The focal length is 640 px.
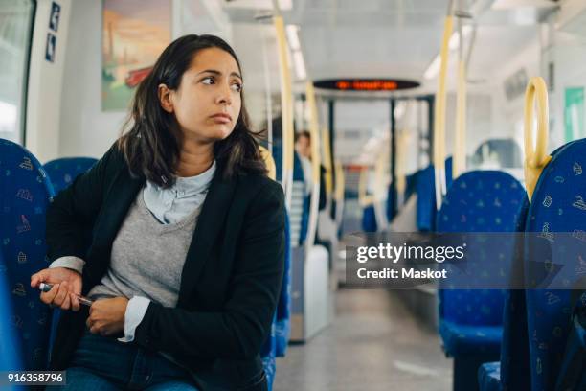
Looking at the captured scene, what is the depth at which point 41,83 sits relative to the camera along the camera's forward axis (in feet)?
11.2

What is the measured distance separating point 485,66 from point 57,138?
7.40 m

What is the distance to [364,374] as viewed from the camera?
368 centimetres

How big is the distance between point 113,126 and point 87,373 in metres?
2.33

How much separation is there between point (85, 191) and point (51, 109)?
7.12 ft

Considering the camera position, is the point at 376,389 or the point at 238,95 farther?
the point at 376,389

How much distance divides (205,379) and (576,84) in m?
2.95

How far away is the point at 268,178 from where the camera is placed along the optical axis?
1.45m

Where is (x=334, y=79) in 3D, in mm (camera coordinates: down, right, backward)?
(-1624, 581, -8914)

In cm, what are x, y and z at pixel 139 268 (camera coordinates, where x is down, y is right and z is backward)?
(16, -33, -136)

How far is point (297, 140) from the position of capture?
613 cm

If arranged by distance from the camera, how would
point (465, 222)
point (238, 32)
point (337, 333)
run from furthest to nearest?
point (238, 32) > point (337, 333) > point (465, 222)

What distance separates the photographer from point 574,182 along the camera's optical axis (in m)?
1.43

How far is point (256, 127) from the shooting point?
1.62 m

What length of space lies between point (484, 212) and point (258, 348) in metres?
1.57

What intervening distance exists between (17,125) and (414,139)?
14.6 metres

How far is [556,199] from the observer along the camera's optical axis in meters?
1.44

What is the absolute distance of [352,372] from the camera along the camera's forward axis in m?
3.72

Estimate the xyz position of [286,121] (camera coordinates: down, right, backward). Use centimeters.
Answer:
(-42, -4, -366)

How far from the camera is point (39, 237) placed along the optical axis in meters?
1.51

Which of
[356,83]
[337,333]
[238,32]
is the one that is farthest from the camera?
[356,83]

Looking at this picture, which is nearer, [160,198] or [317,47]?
[160,198]

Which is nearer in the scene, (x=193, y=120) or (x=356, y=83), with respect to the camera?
(x=193, y=120)
